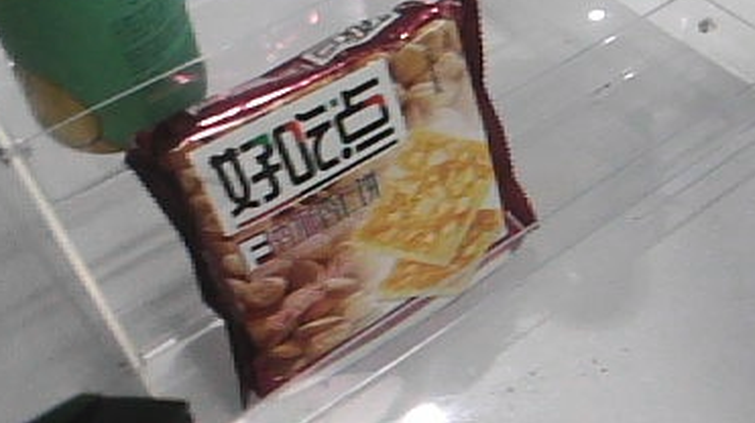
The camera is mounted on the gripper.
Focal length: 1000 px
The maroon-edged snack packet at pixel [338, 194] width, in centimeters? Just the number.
13.8
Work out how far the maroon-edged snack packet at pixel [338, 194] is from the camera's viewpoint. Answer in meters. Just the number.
0.376
